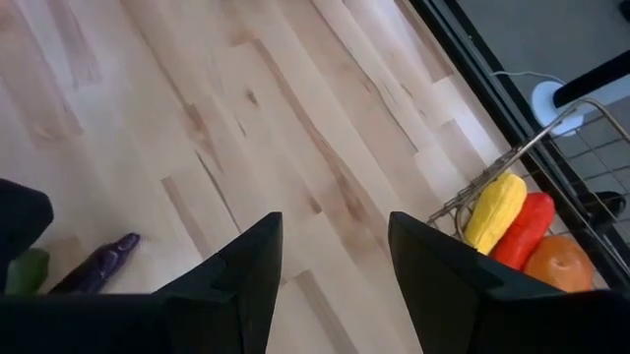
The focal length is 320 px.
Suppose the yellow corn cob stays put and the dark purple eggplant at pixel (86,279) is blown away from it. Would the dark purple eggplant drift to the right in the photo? no
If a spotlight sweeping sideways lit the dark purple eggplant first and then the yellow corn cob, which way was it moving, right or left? right
